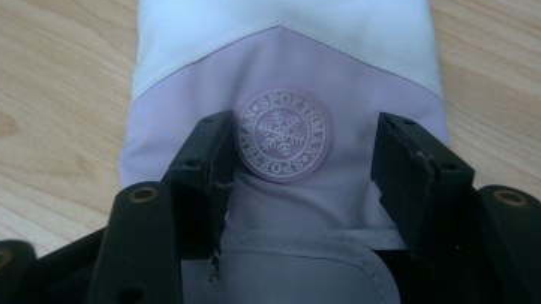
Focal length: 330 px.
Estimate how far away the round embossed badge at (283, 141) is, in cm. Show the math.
True span ≈ 2.9 cm
Edges: (283, 90), (283, 181)
Apparent span = 181 - 90 = 91 px
Distance = focal length · true span / apparent span = 330 · 2.9 / 91 = 10.5 cm
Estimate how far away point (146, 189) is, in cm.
6.8
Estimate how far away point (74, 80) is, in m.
0.14
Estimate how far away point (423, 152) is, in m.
0.08
